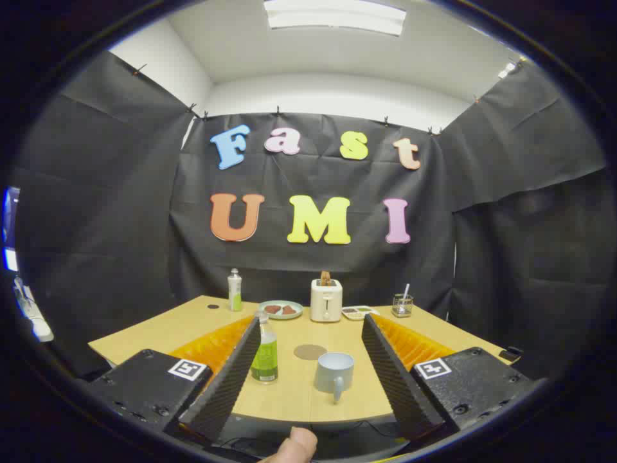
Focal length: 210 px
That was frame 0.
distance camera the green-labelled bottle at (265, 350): I'd say 315 mm.
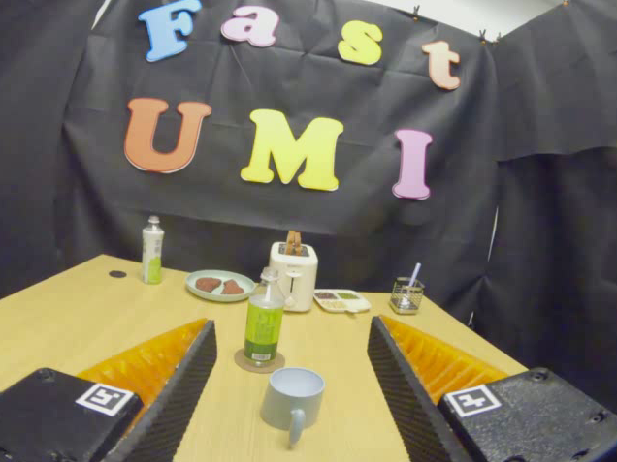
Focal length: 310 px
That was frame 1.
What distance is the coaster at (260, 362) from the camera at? Roughly 507 mm from the viewpoint.
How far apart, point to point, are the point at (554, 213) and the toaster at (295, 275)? Estimated: 916 mm.
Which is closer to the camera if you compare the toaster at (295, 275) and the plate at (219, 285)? Looks like the toaster.
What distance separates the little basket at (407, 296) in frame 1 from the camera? 854 mm.
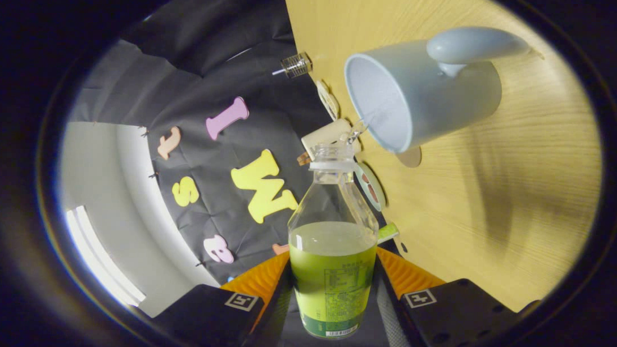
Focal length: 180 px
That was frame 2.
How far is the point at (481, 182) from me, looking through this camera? I'd estimate 129 mm.
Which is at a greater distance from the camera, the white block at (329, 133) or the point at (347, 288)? Probably the white block at (329, 133).
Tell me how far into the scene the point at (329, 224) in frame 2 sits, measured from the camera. Close to 94 mm.
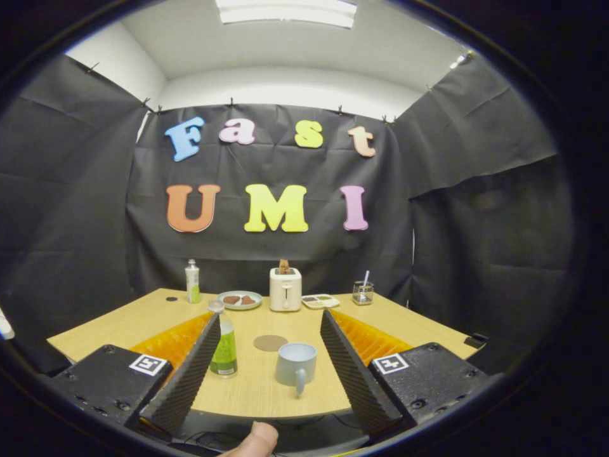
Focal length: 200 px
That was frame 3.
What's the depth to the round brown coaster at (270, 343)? Somewhere near 455 mm.
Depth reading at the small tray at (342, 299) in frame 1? Somewhere near 885 mm.
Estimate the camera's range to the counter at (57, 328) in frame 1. I'd estimate 416 mm.
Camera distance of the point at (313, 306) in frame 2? Roughly 89 mm from the viewpoint.
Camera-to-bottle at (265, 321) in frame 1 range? Its depth is about 501 mm.
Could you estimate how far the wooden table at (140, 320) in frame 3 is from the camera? The camera is 429 mm from the wooden table at (140, 320) in frame 3.
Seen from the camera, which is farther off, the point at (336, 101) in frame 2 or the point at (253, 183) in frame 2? I think the point at (253, 183) in frame 2.
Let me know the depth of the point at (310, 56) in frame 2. The point at (310, 56) in frame 2 sits about 543 mm away.
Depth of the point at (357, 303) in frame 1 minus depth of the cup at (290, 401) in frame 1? Roughly 546 mm farther from the camera.
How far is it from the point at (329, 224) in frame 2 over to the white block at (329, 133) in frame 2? 451 mm or so.
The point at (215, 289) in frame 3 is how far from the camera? 948 mm, roughly.
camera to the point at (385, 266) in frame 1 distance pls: About 1137 mm.
